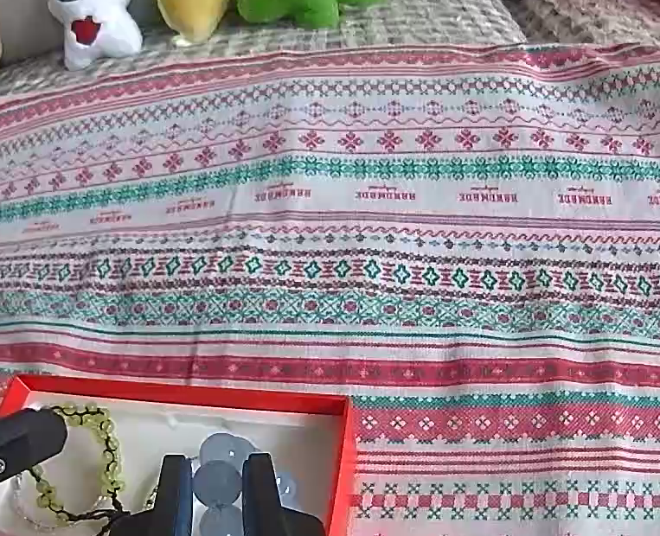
| excess range of the surface at (392, 4) relative to the surface at (145, 243) | 26.0cm |
| the surface at (80, 120) observed depth | 45.2cm |
| depth gap the surface at (179, 32) vs the surface at (236, 347) | 29.6cm |
| the surface at (566, 283) depth (from camera) | 30.6cm |
| distance from the surface at (179, 32) to the surface at (145, 243) | 36.3cm |
